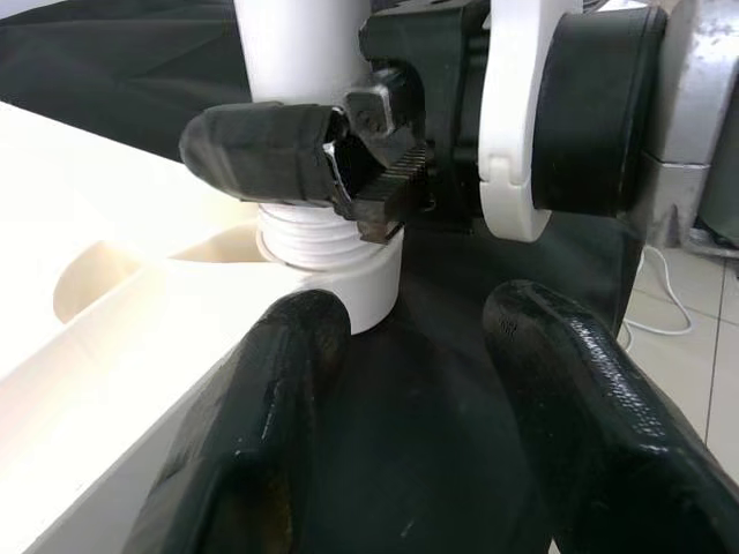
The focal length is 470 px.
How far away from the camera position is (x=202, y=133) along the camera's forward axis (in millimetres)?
127

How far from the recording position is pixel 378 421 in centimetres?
15.7

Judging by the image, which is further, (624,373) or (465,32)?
(465,32)

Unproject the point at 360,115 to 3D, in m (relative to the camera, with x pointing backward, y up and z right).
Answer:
(-0.101, 0.035, -0.002)

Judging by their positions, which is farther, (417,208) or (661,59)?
(417,208)

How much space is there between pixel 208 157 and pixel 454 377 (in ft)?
0.364

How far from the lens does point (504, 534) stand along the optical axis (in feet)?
0.435

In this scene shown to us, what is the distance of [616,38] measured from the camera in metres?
0.091

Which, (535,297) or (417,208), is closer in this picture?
(535,297)

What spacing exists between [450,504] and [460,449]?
0.018 metres

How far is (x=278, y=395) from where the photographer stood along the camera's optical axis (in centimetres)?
6.4

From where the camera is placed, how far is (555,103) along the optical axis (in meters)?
0.095

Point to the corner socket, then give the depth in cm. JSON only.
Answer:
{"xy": [348, 277], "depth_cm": 15.7}

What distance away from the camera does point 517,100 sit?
3.72 inches

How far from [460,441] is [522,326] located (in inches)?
3.31

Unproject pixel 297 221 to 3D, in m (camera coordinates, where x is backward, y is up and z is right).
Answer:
(-0.139, 0.016, -0.022)

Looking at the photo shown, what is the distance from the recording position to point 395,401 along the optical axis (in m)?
0.163
